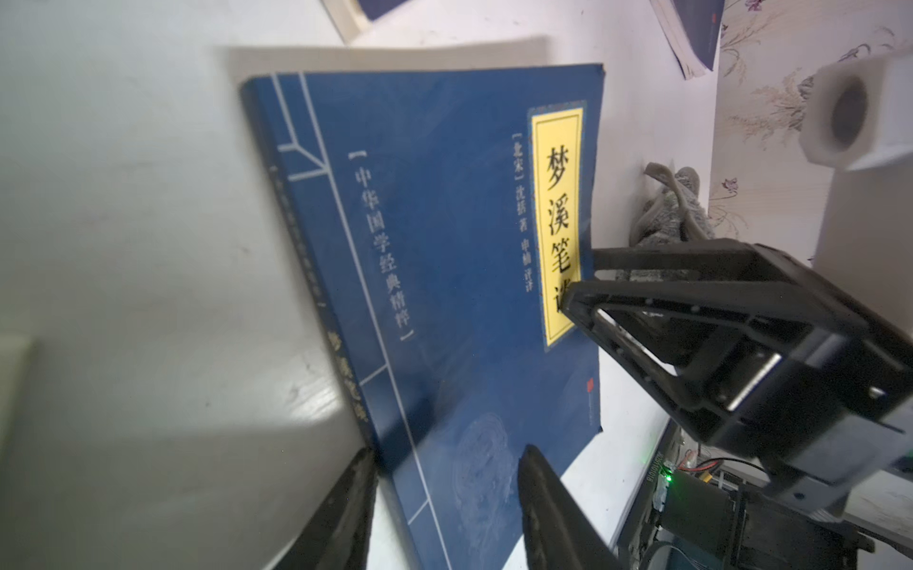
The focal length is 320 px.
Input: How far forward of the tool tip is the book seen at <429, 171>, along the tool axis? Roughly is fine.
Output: Looks like 3 cm.
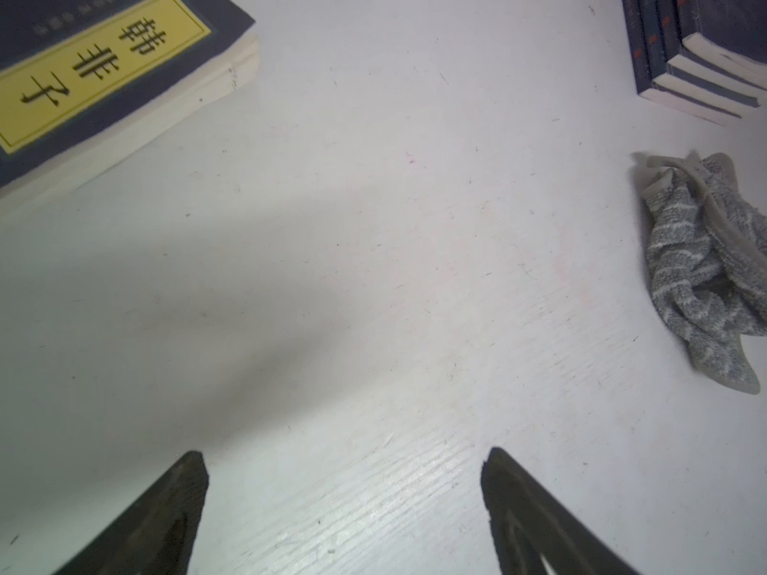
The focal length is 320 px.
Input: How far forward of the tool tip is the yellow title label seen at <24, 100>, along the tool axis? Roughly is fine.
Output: Looks like 8 cm.
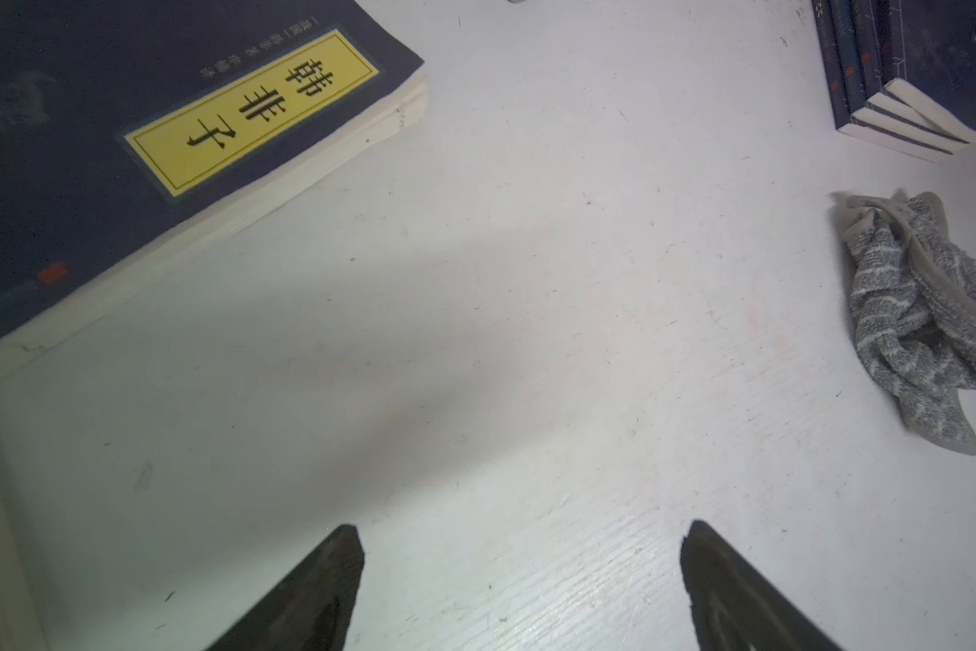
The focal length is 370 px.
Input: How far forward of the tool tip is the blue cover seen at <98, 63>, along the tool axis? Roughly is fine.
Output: Looks like 11 cm.
